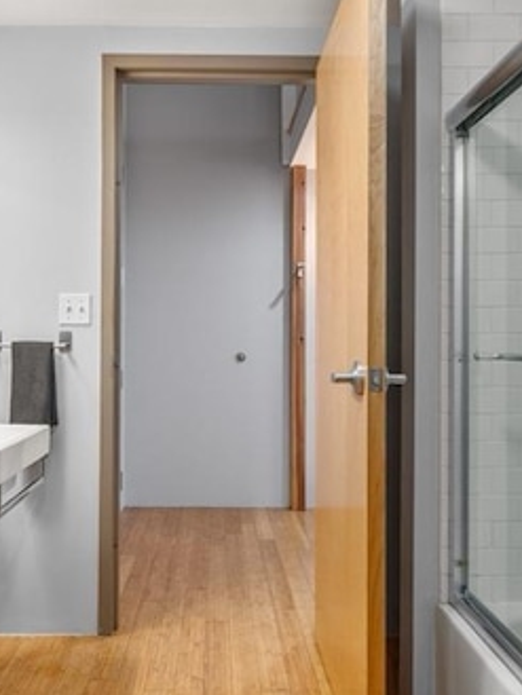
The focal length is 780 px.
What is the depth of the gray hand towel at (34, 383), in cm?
269.9
